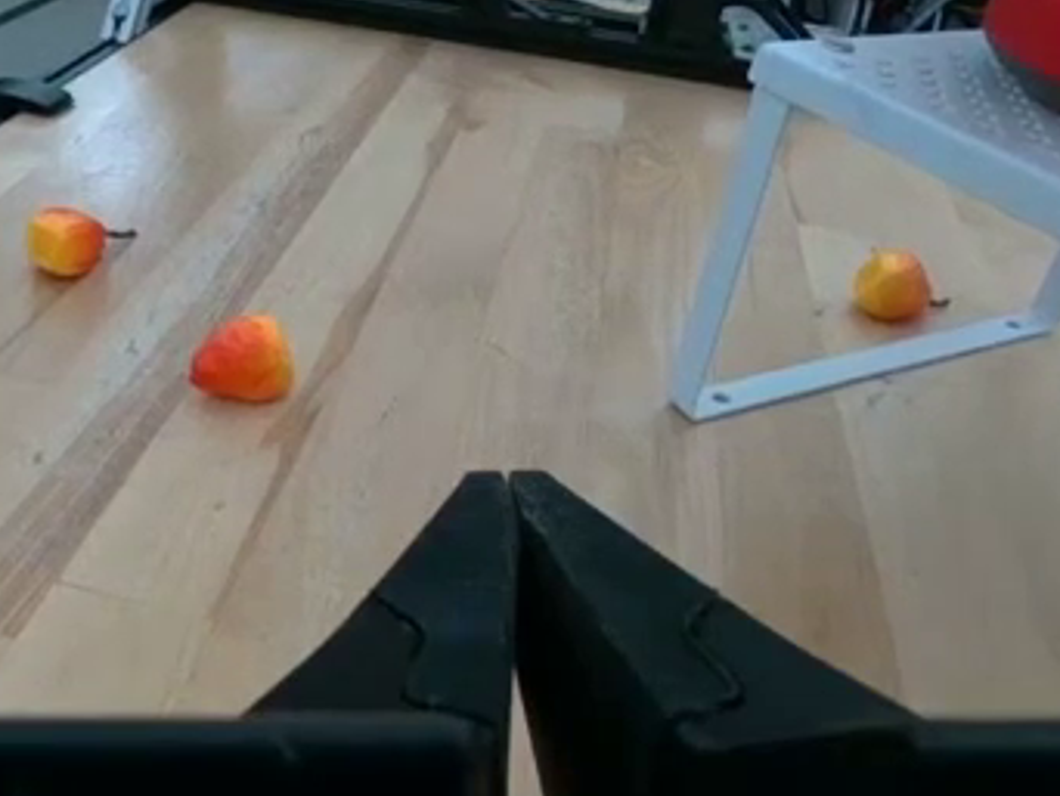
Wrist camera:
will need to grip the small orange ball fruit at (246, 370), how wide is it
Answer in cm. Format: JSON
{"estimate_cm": 3.3}
